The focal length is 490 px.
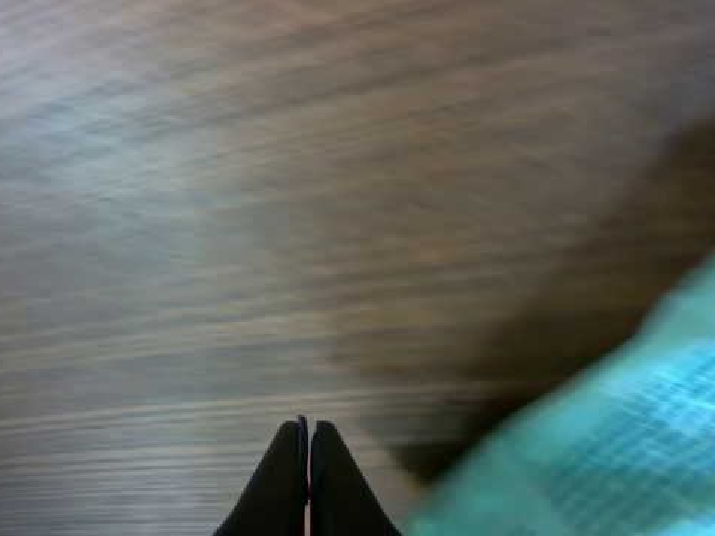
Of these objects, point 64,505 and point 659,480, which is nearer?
point 659,480

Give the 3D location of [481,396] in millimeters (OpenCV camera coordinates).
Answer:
(28, 29, 111)

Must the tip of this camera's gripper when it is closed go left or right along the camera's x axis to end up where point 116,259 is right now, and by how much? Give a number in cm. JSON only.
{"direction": "left", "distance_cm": 4.9}

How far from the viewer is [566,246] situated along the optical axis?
0.102 meters

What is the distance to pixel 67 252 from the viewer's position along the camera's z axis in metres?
0.115

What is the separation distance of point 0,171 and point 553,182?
12.9 centimetres

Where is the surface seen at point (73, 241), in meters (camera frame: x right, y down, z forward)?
(-0.071, -0.007, 0.114)

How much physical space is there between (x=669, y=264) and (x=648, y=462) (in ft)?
0.130

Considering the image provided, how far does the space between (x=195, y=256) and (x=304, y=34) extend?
0.179ft

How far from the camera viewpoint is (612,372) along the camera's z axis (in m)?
0.102

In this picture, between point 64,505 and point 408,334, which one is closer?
point 408,334

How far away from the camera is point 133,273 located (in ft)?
0.375

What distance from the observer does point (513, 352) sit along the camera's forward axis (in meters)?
0.108

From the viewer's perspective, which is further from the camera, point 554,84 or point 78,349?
point 78,349

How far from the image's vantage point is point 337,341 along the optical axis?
112 millimetres

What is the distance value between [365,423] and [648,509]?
59 millimetres

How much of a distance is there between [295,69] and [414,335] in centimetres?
6.3

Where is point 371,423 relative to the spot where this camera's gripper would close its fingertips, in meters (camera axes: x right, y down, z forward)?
(0.013, 0.003, 0.022)

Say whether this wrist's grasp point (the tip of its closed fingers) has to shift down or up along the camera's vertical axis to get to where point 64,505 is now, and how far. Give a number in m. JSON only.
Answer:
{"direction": "down", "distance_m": 0.036}

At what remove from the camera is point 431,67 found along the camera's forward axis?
0.097 metres

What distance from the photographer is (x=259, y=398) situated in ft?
0.388

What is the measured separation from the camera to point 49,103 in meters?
0.107

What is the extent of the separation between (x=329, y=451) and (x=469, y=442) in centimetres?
4.8

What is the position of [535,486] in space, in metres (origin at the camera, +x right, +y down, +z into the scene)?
(0.038, 0.047, 0.108)

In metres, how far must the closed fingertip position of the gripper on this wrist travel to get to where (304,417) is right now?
0.024
